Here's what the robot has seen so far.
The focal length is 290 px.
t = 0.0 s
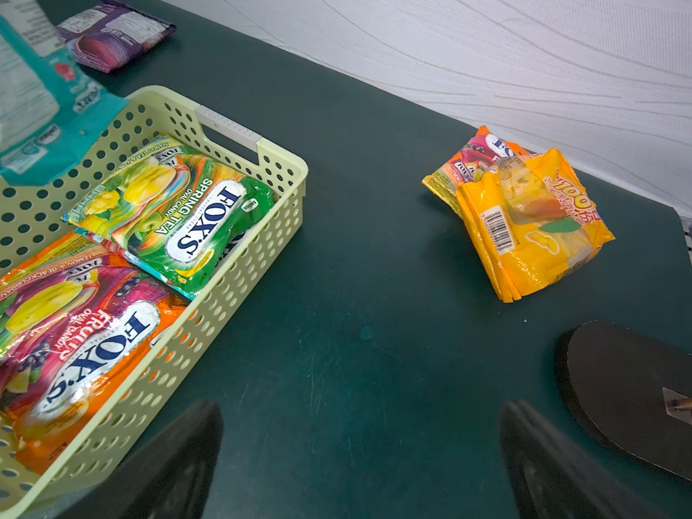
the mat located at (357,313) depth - 32 centimetres
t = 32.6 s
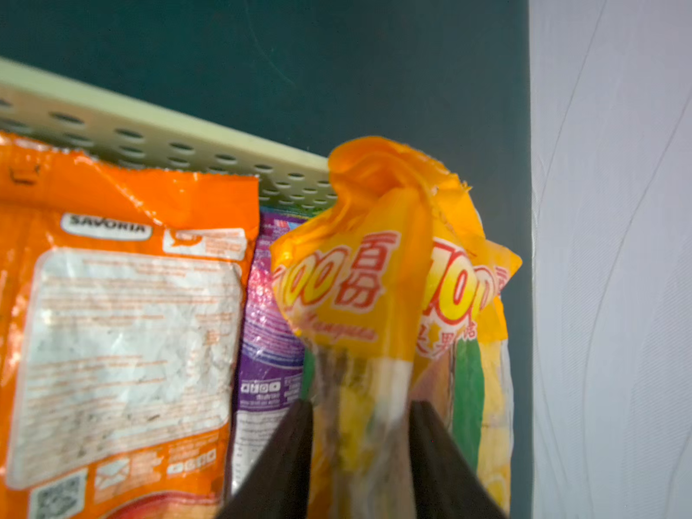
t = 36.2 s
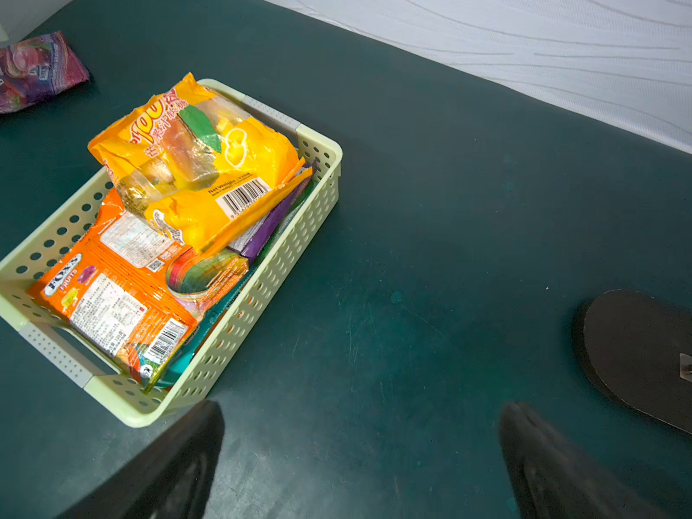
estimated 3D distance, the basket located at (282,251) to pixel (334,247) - 9 centimetres
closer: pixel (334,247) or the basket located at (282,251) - the basket located at (282,251)
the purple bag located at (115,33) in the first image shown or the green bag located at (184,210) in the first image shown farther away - the purple bag
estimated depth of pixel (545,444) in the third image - 7 centimetres
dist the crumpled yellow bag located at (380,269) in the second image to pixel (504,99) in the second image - 45 centimetres
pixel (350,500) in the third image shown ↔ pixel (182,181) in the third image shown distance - 32 centimetres
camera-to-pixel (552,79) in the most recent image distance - 43 centimetres
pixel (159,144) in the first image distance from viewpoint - 33 centimetres
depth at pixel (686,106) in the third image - 37 centimetres
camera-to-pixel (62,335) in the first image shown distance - 25 centimetres
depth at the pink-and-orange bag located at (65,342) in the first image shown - 25 centimetres
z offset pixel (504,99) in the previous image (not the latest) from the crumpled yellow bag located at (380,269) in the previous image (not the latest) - 33 centimetres
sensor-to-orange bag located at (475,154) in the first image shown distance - 41 centimetres
